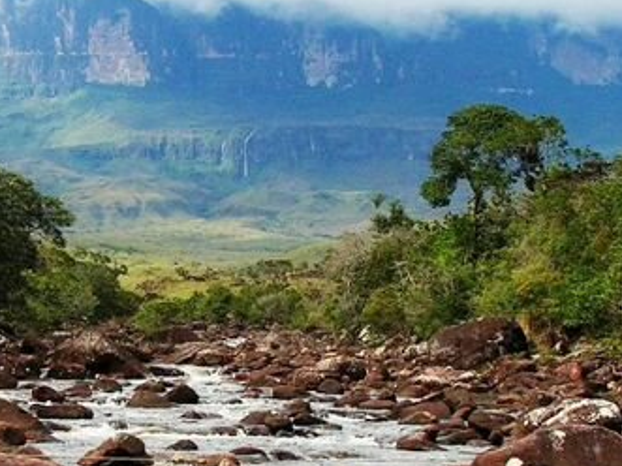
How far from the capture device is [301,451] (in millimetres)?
33231

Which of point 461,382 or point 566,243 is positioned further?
point 566,243

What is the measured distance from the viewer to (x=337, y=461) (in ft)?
104

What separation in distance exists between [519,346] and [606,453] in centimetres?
4066

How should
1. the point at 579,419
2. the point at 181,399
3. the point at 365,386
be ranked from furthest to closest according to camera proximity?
1. the point at 365,386
2. the point at 181,399
3. the point at 579,419

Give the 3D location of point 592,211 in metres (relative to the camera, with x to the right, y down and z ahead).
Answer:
(14.26, -1.07, 66.85)

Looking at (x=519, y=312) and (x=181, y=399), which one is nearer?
(x=181, y=399)

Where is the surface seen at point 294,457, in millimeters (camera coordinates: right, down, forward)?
(-418, 5565, 31648)

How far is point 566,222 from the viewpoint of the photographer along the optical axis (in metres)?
70.5

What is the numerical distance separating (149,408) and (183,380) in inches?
569

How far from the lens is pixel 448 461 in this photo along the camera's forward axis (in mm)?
32290

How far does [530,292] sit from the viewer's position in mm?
64784

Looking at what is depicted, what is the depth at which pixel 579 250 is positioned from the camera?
6595 cm

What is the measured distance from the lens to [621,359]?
55.4 meters

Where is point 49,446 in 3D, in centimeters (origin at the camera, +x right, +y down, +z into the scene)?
(-663, 543, 3197)

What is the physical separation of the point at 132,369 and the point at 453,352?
15.6 m

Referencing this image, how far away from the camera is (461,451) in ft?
114

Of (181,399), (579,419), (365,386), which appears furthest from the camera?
(365,386)

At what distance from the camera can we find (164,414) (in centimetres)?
4316

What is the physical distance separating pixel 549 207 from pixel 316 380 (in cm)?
2163

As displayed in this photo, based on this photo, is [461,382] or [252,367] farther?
[252,367]

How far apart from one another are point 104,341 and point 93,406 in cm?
2057

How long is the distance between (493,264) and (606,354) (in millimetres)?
21249
